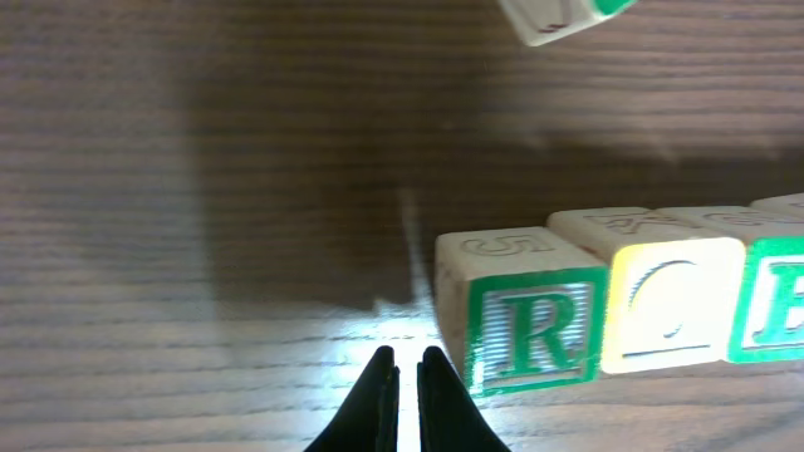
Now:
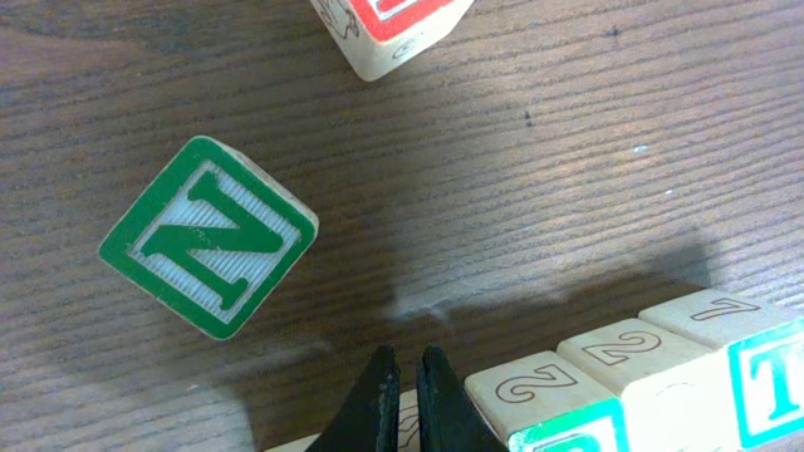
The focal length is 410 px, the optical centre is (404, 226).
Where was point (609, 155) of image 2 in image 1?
out of view
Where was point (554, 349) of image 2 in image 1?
[784, 196]
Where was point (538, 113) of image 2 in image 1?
out of view
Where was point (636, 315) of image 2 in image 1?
out of view
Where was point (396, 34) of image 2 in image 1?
out of view
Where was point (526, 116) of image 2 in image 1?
out of view
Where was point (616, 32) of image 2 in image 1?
out of view
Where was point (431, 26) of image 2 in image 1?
out of view
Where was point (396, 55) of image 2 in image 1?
out of view
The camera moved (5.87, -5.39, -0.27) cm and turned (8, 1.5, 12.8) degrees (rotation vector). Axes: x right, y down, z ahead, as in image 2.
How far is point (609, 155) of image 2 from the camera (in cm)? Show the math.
Same point in image 1: out of view, so can't triangulate
Depth ≈ 12.4 cm
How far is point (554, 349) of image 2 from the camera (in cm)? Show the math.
Same point in image 1: (784, 196)
Lens distortion: small
With the camera's turn undone = (784, 196) rotated by (-8, -1.5, -12.8) degrees = (750, 174)
Parallax in x = 750 − 554 = 196 px
Pixels from centre = 750 − 404 = 346 px
Depth = (focal length × move right − pixels from centre × move ahead) ÷ parallax = (410 × 5.87 − 346 × (-0.27)) ÷ 196 = (2406.7 − (-93.42)) ÷ 196 = 2500.12 ÷ 196 = 12.8 cm
